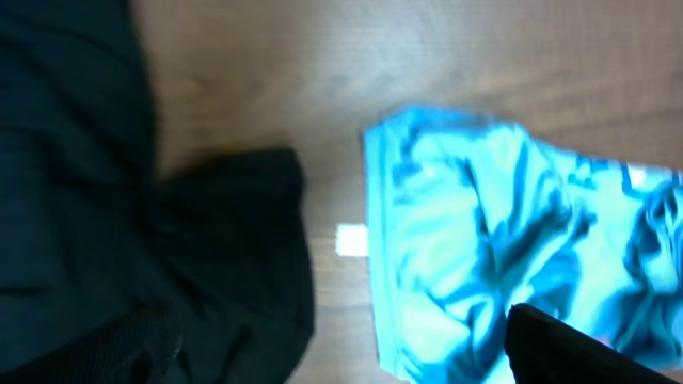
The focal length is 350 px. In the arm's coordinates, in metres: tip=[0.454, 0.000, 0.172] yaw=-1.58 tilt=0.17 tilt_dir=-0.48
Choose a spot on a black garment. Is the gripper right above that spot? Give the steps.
Black garment: at (122, 244)
Going straight down, the gripper lands at: (323, 167)
Offset right in the picture: about -0.144 m
Offset up in the picture: about -0.049 m
Picture right, in the arm's axes = (cos(yaw), sin(yaw)) = (cos(-1.58), sin(-1.58)) = (-0.009, -1.000)
Picture up, in the arm's axes = (-sin(yaw), cos(yaw)) = (1.000, -0.009)
Move = offset right * picture right + offset up * picture up = -0.144 * (-0.009, -1.000) + (-0.049) * (1.000, -0.009) = (-0.048, 0.144) m
New position = tip + move = (0.454, 0.000) + (-0.048, 0.144) = (0.406, 0.144) m
Distance to move = sqrt((-0.048)^2 + 0.144^2) = 0.152 m
Lined up (within 0.02 m)? 0.152 >= 0.02, so no
